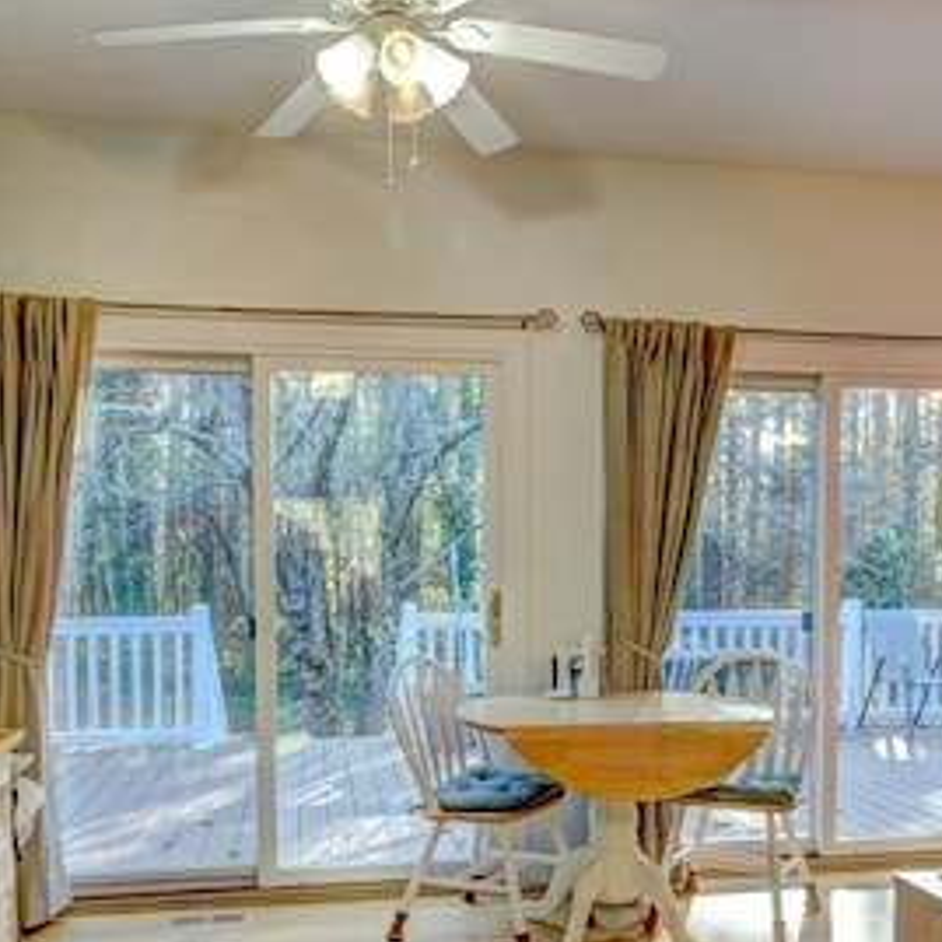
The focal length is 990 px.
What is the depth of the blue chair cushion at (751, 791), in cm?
314.8
